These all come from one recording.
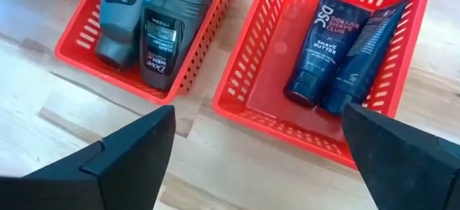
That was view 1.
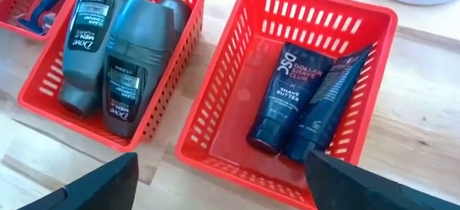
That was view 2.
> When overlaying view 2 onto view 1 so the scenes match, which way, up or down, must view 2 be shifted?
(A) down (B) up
B
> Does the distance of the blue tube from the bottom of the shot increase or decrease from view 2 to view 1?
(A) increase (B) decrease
A
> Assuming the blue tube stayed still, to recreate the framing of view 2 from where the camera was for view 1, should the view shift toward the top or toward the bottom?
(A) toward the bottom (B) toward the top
B
